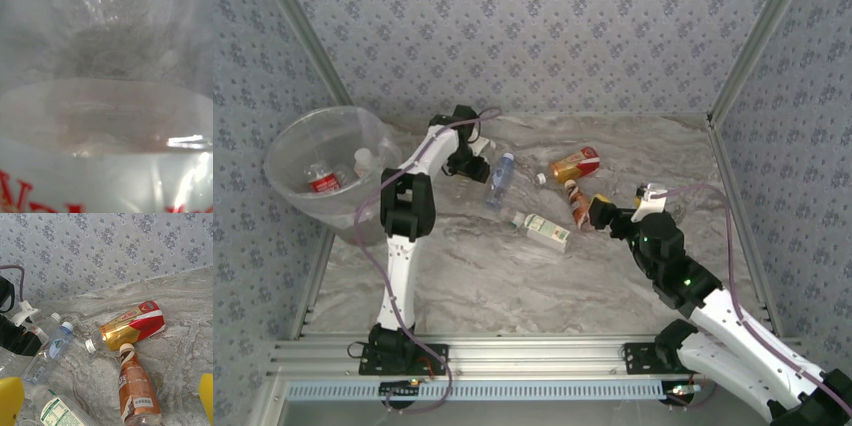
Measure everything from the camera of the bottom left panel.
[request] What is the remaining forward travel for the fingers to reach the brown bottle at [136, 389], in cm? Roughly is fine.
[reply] 13
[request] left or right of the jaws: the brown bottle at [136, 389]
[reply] right
